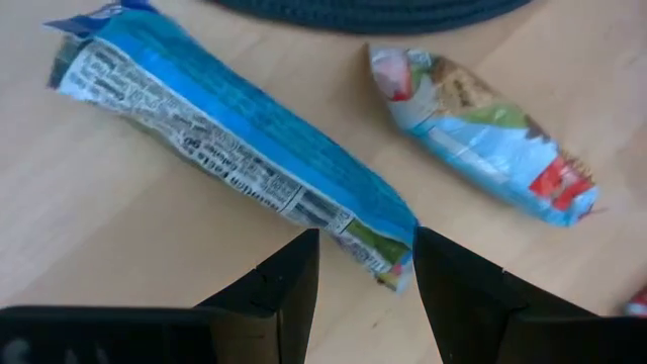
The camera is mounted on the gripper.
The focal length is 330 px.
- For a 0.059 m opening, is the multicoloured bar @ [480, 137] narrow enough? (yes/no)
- Yes.
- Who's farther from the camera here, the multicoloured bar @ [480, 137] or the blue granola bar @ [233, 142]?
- The multicoloured bar.
